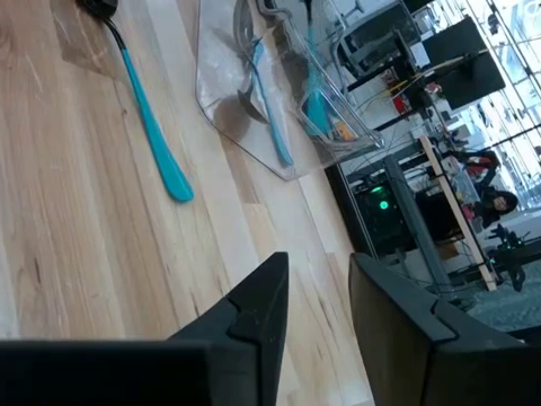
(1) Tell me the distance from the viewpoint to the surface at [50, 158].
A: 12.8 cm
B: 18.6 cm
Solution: B
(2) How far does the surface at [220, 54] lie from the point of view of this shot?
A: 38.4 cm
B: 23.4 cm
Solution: A
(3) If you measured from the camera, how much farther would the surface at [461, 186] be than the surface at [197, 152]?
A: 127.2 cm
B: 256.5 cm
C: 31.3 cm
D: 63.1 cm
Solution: B
